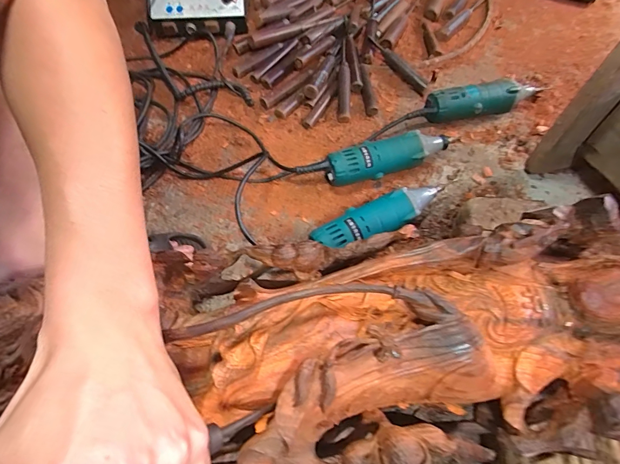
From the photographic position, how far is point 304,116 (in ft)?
1.98

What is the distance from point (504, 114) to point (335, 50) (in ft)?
1.05

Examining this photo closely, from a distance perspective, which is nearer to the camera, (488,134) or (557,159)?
(557,159)

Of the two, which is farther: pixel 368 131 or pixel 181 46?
pixel 181 46

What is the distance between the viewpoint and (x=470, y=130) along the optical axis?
60.7 centimetres

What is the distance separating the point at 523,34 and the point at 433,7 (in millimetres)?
203

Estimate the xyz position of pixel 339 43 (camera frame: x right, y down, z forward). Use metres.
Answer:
(0.056, -0.351, 0.668)

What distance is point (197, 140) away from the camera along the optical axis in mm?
590

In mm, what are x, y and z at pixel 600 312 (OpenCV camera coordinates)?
(226, 63, 278)

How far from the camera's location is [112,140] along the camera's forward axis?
0.21 m

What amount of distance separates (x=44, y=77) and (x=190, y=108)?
444mm

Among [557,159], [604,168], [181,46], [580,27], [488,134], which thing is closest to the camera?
[604,168]

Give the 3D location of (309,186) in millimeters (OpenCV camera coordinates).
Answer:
(0, -68, 542)

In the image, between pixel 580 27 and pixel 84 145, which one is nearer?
pixel 84 145

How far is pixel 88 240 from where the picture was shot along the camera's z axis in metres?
0.19

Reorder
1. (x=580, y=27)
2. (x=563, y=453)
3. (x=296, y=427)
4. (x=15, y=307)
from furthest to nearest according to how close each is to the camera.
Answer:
(x=580, y=27) → (x=563, y=453) → (x=15, y=307) → (x=296, y=427)

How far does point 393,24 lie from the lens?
710 millimetres

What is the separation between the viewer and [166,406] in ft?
0.56

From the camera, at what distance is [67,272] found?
0.611 feet

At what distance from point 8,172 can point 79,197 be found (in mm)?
230

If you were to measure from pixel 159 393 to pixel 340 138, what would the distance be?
492 millimetres

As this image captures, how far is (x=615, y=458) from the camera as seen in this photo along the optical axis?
1.054 feet
